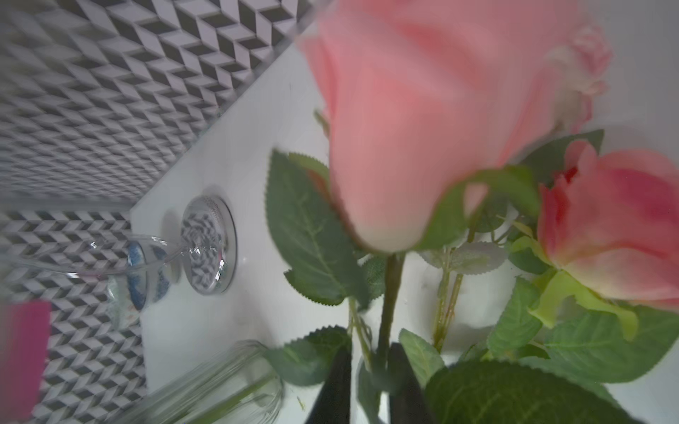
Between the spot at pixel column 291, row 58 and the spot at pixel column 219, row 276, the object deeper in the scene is the spot at pixel column 219, row 276.
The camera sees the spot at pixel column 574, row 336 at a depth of 4.8 in.
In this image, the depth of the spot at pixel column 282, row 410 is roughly 10.9 in.
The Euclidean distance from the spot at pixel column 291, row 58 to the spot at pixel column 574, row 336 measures 13.0 in.
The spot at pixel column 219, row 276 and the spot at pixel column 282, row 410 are 7.2 in apart.
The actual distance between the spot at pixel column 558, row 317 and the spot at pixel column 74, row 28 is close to 17.1 in.
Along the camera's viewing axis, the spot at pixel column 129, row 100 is 12.3 in out.
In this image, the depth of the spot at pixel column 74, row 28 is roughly 8.8 in.
